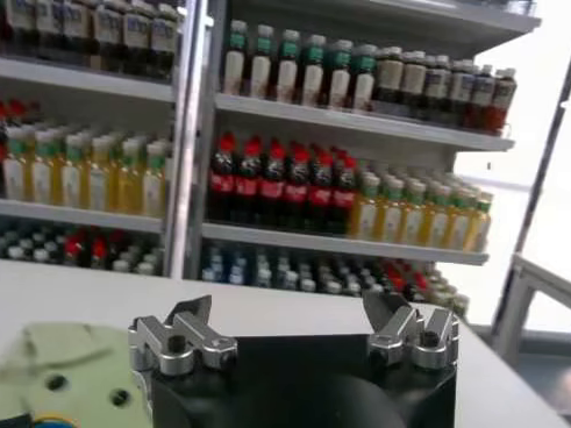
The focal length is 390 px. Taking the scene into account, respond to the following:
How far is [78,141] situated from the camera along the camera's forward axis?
1033 mm

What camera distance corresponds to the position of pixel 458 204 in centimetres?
118.2

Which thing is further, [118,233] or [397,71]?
[118,233]

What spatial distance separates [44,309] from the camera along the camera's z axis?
1.439 ft

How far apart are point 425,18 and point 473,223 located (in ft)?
2.073

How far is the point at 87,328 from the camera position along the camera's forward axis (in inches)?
14.87

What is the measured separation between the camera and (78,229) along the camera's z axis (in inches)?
47.66

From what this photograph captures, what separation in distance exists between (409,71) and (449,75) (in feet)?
0.396

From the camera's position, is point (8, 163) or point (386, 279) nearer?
point (8, 163)

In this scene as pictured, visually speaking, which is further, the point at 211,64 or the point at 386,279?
the point at 386,279

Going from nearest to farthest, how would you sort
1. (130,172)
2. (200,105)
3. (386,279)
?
(200,105)
(130,172)
(386,279)

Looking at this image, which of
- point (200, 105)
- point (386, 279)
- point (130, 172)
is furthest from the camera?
point (386, 279)

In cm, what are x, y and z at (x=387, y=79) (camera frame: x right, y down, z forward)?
(29.1, -38.2, 110.2)

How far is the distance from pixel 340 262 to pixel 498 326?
51.8 cm

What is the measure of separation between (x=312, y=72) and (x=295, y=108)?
0.367 feet

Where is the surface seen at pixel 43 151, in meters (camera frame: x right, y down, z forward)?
(-0.651, -0.167, 1.024)

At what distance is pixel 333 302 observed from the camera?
57.2cm

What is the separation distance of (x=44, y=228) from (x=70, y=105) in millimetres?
425

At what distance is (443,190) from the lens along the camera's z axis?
115.7 centimetres

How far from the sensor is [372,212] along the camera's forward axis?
1146 mm

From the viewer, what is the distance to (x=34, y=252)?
3.621ft

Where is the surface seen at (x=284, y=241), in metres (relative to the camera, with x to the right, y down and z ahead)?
(-0.004, 0.079, 1.112)

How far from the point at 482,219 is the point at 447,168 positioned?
1.281 ft
